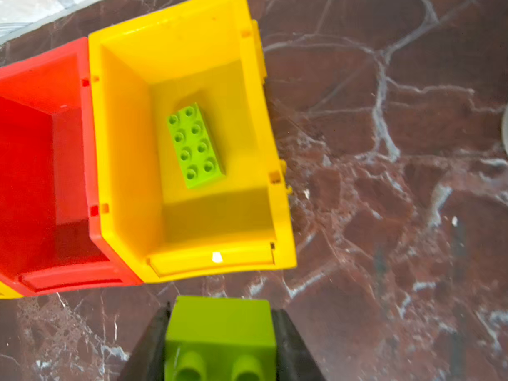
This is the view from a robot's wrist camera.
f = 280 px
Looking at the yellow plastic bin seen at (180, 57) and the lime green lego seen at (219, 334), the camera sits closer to the lime green lego.
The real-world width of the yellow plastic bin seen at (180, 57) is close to 4.6 inches.
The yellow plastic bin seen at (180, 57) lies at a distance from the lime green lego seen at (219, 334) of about 8.2 inches.
